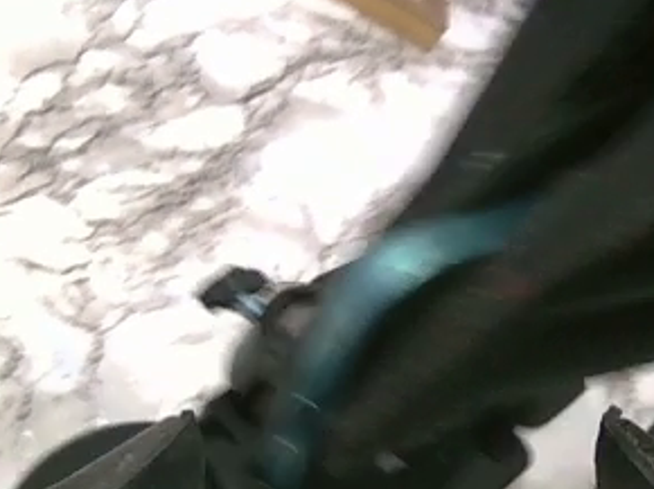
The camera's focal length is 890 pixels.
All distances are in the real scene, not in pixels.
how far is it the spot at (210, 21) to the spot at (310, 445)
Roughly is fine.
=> About 0.45m.
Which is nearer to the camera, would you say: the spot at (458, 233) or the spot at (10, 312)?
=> The spot at (458, 233).
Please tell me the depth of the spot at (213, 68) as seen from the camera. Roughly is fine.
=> About 0.54m.
